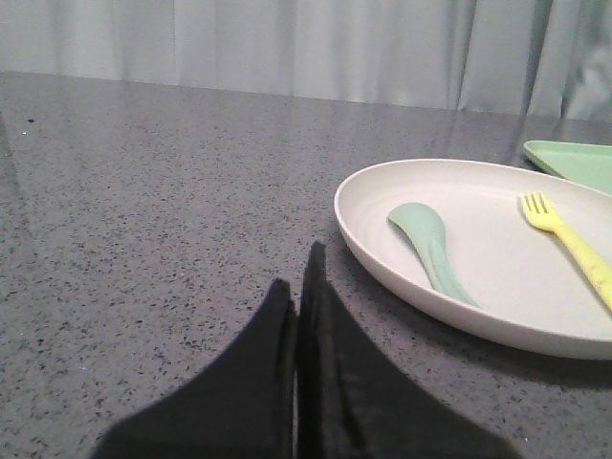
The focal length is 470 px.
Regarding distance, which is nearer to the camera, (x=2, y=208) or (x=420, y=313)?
(x=420, y=313)

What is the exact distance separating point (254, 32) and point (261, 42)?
1.6cm

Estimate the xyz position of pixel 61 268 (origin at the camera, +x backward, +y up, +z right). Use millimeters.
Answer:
(-265, -34, -137)

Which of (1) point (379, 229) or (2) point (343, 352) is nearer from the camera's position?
(2) point (343, 352)

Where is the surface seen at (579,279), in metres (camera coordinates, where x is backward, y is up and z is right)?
(-0.294, -0.044, 0.169)

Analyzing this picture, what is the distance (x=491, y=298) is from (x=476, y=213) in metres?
0.118

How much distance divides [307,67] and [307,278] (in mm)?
633

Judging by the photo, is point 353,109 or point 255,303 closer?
point 255,303

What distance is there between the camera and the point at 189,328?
226 millimetres

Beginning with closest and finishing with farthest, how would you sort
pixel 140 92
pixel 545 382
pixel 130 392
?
pixel 130 392, pixel 545 382, pixel 140 92

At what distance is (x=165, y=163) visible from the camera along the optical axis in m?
0.424

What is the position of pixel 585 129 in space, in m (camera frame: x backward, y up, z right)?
(-0.668, 0.111, 0.394)

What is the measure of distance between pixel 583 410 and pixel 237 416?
0.640ft

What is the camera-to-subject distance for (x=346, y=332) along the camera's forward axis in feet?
0.301

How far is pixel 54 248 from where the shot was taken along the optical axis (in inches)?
11.13

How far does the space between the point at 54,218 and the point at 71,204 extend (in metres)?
0.023

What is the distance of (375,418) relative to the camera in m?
0.064

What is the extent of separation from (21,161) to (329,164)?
271mm

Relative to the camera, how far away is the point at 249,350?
84 millimetres

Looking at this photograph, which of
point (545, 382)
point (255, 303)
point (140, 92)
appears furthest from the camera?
point (140, 92)

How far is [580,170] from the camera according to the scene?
48.9cm

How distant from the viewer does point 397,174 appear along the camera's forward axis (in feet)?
1.253

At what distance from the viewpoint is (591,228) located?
346 mm
